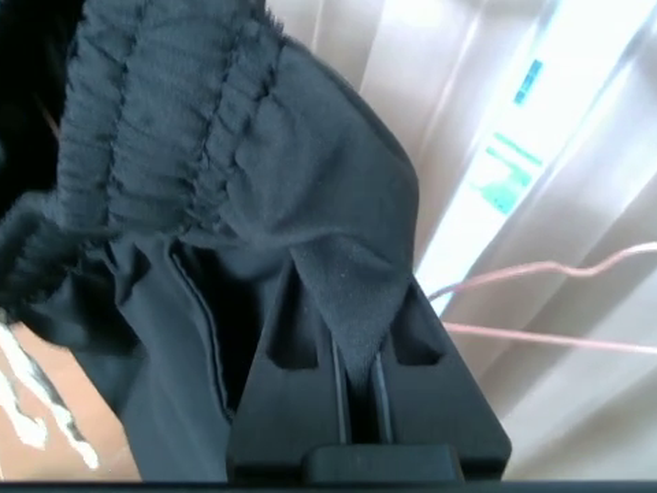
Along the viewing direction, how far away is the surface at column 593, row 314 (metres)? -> Looks like 0.571 m.
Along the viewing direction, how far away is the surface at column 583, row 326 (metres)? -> Looks like 0.584 m.
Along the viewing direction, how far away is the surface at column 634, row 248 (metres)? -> Looks like 0.503 m.
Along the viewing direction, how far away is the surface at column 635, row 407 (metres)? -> Looks like 0.606 m.
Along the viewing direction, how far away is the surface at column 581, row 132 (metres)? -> Looks like 0.528 m.
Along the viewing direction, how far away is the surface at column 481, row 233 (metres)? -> Looks like 0.694 m.
